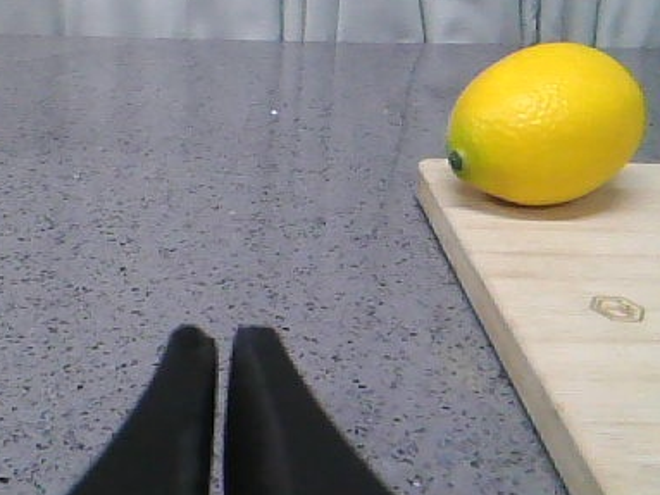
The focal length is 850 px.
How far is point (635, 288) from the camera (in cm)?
30.5
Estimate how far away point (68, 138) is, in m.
0.494
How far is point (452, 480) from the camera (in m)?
0.239
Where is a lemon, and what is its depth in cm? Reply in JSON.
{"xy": [545, 123], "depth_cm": 33.7}
